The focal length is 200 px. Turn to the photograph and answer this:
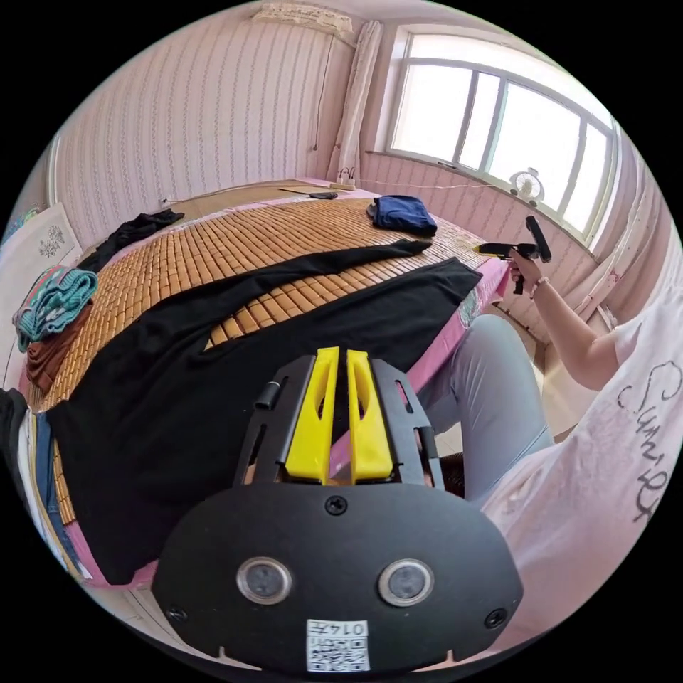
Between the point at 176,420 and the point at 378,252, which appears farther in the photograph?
the point at 378,252

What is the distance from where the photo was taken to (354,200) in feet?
4.192

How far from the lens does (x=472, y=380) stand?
0.498 metres

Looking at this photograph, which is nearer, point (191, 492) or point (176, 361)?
point (191, 492)

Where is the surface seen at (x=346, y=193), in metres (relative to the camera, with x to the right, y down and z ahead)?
(0.016, -1.416, 1.500)

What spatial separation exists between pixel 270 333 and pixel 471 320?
1.890 ft

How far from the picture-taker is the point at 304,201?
112.3 centimetres

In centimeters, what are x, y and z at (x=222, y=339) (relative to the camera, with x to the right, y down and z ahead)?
(-22.8, -1.8, 33.3)

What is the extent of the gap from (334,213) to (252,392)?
41.68 inches

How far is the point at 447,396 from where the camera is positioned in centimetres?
61.9

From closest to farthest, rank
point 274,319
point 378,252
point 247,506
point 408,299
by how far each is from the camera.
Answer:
1. point 247,506
2. point 274,319
3. point 408,299
4. point 378,252

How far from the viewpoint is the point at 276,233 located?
0.700 metres

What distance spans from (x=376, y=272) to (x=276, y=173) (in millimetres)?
2670

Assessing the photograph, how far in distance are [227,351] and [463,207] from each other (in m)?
2.546

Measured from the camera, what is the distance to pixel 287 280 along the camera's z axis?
0.466 metres

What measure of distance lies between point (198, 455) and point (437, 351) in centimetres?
48.7

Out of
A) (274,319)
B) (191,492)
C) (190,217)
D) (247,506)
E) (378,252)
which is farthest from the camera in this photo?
(190,217)

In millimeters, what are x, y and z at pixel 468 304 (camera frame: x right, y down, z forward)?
(395, -142, 563)

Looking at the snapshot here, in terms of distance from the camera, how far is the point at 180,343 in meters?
0.277

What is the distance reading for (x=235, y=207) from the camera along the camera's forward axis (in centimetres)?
100.5

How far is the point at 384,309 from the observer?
0.438m

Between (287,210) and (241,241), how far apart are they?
464mm

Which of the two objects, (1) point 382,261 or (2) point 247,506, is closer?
(2) point 247,506
